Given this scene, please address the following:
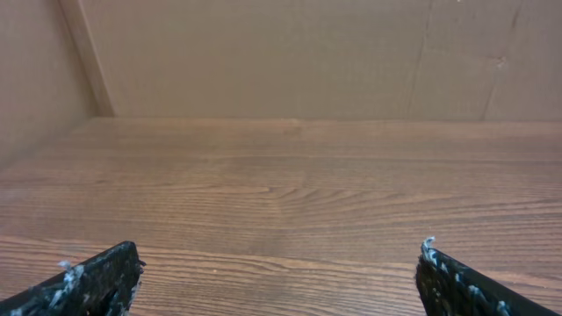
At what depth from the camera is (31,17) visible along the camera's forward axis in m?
0.53

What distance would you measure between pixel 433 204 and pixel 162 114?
1.905 ft

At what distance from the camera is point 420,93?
56.8 cm

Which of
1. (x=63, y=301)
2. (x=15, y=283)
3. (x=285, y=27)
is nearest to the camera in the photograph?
(x=63, y=301)

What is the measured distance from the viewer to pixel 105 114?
68.2cm

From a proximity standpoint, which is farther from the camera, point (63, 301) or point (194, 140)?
point (194, 140)

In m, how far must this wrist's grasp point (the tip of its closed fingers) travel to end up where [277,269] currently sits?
0.21

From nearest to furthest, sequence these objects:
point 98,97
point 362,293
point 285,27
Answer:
point 362,293 < point 285,27 < point 98,97

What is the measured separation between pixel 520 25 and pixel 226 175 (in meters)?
0.56

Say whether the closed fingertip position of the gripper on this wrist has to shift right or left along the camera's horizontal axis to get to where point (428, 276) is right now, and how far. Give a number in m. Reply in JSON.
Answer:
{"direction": "right", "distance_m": 0.047}

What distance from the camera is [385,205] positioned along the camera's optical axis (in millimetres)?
365

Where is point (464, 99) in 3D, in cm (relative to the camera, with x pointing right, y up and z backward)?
(36.3, 11.7, -56.4)

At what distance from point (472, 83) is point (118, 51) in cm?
72.2

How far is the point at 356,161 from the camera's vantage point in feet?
1.51

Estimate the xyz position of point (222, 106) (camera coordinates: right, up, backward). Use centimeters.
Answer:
(-13.2, 11.5, -63.4)

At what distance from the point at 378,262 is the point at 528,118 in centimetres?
51.7

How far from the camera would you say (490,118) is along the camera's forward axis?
1.889 ft

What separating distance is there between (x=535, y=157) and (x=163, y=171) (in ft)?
1.94

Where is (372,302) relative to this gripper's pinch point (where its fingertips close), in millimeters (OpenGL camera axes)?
(82, -96, -159)

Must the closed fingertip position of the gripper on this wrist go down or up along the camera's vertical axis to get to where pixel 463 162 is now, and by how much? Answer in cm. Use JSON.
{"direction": "up", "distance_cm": 2.7}

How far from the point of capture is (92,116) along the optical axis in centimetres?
68.3

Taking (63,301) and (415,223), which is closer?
(63,301)

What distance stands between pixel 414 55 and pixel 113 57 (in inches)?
24.33

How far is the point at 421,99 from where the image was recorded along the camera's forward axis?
57.4 cm

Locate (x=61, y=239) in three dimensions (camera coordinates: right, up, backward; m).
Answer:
(-0.264, -0.097, -0.338)

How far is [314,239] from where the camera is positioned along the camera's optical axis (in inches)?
12.66

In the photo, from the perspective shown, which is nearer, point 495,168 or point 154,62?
point 495,168
